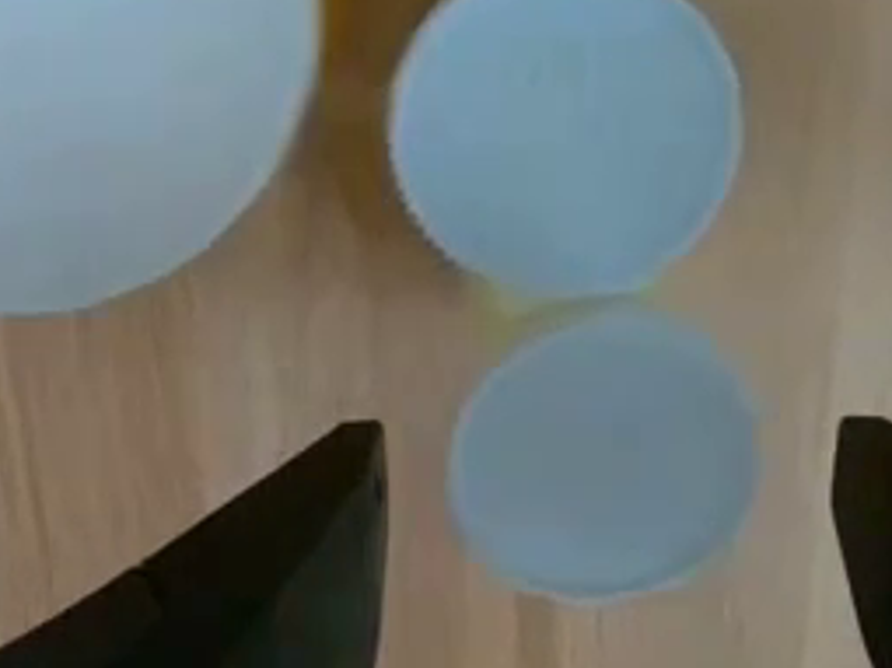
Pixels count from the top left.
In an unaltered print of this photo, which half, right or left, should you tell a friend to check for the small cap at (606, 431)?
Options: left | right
right
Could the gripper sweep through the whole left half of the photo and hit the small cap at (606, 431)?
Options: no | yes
no
